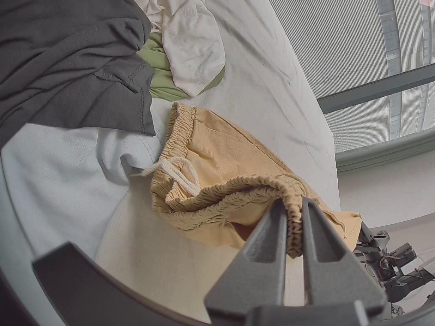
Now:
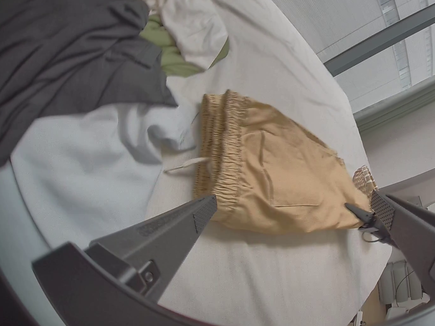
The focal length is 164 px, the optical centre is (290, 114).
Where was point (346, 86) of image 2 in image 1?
[335, 124]
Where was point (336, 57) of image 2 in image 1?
[333, 95]
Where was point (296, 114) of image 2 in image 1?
[273, 152]
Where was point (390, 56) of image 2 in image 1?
[385, 103]
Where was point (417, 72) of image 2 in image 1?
[408, 123]
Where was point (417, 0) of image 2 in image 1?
[422, 54]
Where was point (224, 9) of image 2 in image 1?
[230, 35]
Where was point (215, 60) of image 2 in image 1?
[205, 87]
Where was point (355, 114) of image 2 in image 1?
[338, 154]
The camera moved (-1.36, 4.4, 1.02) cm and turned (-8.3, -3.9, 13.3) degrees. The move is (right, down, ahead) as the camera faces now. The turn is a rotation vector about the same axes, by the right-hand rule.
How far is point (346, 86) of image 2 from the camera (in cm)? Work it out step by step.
Match in image 1: (335, 124)
Lens distortion: small
With the camera's turn undone = (335, 124) rotated by (8.3, 3.9, -13.3) degrees = (346, 88)
Parallax in y = 88 − 86 = 2 px, too small to triangulate
Depth ≈ 160.7 cm
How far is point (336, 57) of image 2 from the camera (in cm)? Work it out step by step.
Match in image 1: (333, 95)
Lens distortion: small
With the camera's turn undone = (333, 95) rotated by (8.3, 3.9, -13.3) degrees = (338, 59)
Parallax in x = 338 − 336 = 2 px, too small to triangulate
Depth ≈ 145.2 cm
